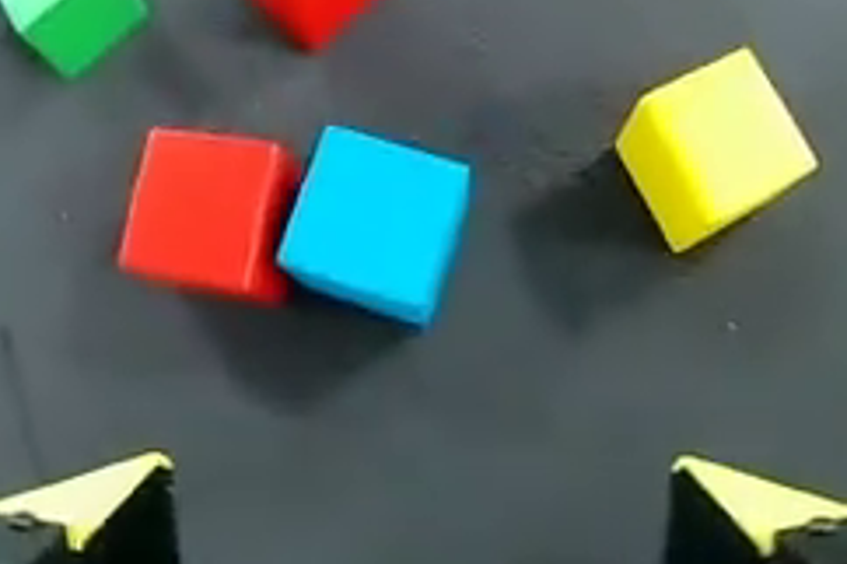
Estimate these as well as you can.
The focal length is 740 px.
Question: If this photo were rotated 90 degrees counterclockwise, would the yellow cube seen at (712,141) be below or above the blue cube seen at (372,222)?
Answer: above

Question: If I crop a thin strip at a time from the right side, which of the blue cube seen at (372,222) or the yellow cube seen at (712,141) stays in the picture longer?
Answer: the blue cube

